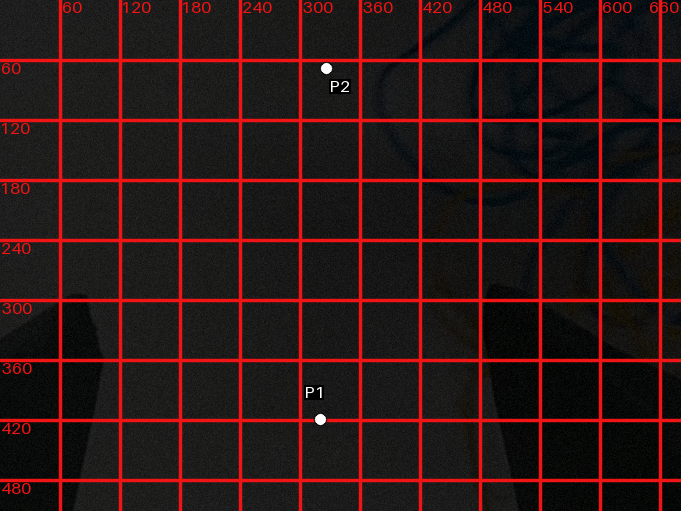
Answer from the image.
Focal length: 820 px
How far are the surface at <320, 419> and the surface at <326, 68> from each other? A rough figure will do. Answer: 102 millimeters
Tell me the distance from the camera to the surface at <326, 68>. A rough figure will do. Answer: 226 millimeters
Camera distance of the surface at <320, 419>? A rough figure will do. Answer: 242 millimeters
